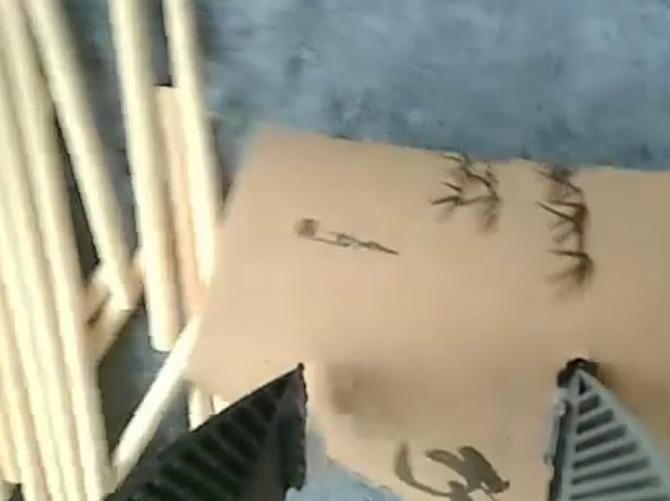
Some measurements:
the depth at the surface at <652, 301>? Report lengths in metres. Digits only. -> 0.132
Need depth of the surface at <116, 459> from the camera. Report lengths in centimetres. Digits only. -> 18.4
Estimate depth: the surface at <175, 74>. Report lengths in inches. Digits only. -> 6.4
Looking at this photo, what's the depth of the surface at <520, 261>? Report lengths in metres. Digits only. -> 0.137
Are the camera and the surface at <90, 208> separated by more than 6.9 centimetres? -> Yep
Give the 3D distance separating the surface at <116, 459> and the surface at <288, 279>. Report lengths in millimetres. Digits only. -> 71
